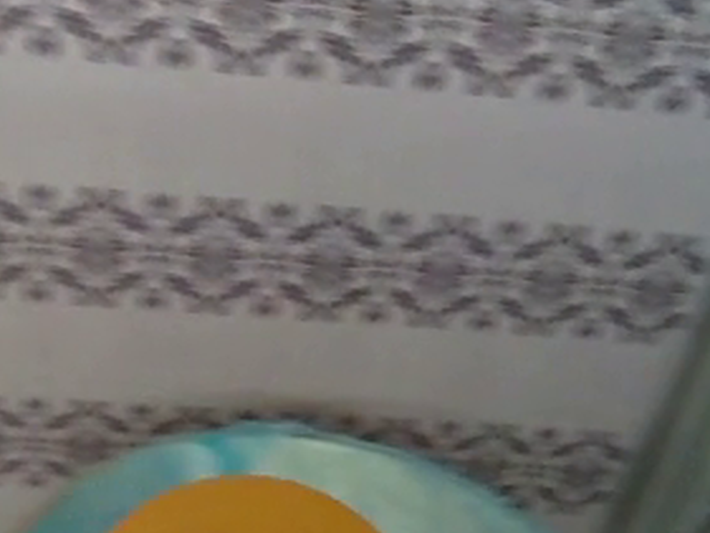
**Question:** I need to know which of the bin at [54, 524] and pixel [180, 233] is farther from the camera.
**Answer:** pixel [180, 233]

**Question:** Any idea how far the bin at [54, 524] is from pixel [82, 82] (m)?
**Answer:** 0.199 m

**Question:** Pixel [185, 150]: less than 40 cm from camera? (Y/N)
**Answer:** N

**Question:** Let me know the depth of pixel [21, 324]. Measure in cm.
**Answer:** 50.9 cm

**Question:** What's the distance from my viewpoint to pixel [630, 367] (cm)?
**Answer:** 59.0 cm

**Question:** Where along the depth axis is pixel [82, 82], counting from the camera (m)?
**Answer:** 0.445 m

